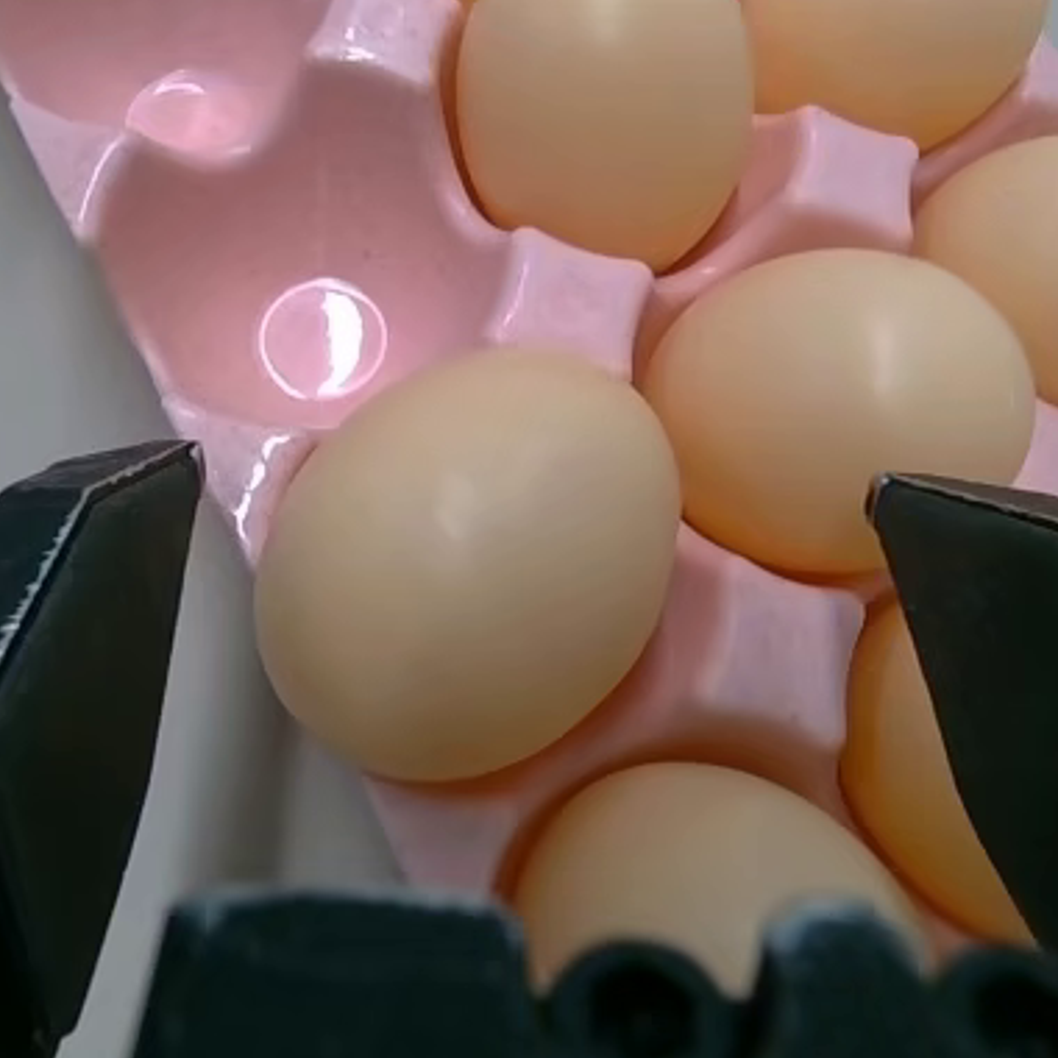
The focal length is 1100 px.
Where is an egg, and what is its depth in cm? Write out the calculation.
Location: (605, 57)
Edges: (462, 37), (751, 119)
Size in pixels = sqrt((751 - 462)**2 + (119 - 37)**2) = 300 px
True size ~ 3.9 cm
Depth = focal length * true size / size in pixels = 1100 * 3.9 / 300 = 14.3 cm
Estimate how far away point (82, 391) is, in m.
0.159
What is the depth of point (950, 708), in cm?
9.1
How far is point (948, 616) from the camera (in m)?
0.091
